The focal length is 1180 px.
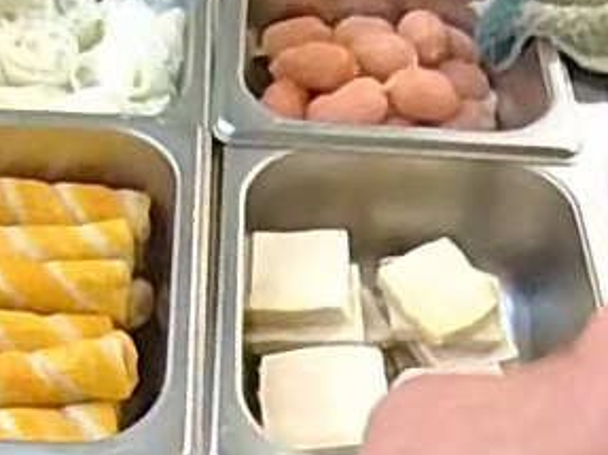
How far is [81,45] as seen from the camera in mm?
595

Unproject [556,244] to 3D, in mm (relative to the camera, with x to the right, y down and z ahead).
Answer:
(108, 8, 520)

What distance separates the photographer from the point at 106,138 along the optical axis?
500 millimetres

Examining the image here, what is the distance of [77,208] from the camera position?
0.49 meters

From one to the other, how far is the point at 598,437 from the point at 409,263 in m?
0.19

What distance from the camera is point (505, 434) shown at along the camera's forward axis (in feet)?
1.01

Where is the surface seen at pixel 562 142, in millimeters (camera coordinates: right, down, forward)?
(109, -36, 515)

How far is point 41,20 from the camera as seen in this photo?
0.59 m

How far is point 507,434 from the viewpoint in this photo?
0.31 m

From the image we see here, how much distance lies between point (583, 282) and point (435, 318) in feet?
0.30

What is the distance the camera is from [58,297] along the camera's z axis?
0.46 m

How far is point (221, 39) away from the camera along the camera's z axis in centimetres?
56.2

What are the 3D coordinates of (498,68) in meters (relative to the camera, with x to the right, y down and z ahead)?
(0.098, -0.080, 0.608)

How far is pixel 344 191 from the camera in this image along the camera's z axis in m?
0.53

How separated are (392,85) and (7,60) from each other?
0.611ft
